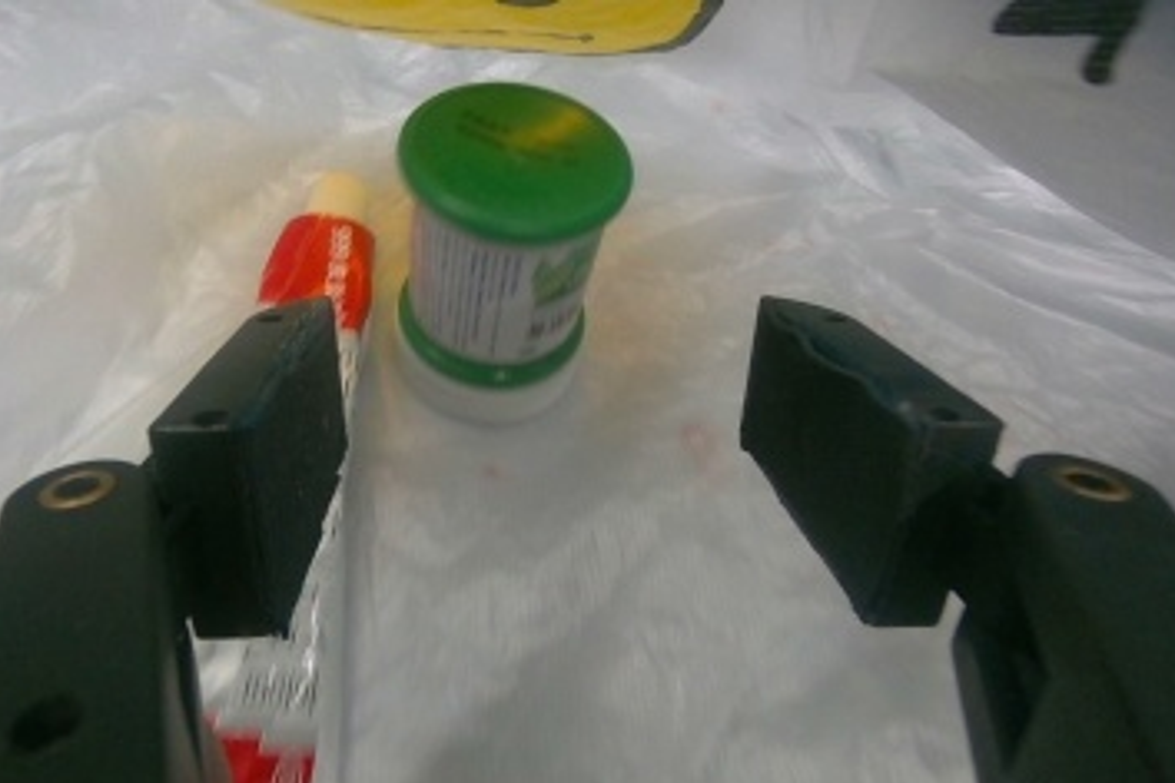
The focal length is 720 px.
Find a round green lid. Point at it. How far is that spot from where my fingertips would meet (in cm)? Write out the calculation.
Where the fingertips would meet: pixel (540, 367), depth ≈ 10.8 cm
Round green lid: pixel (516, 160), depth ≈ 11.9 cm
Forward = object depth - fingertip depth = 11.9 - 10.8 = 1.1 cm
Right of the fingertips ≈ -0.4 cm
Down from the fingertips ≈ -3.5 cm
Total distance = sqrt(forward^2 + right^2 + down^2) = sqrt(1.1^2 + (-0.4)^2 + (-3.5)^2) = 3.7 cm
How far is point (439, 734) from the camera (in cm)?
11.5
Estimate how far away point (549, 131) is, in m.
0.125
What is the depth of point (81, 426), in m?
0.136
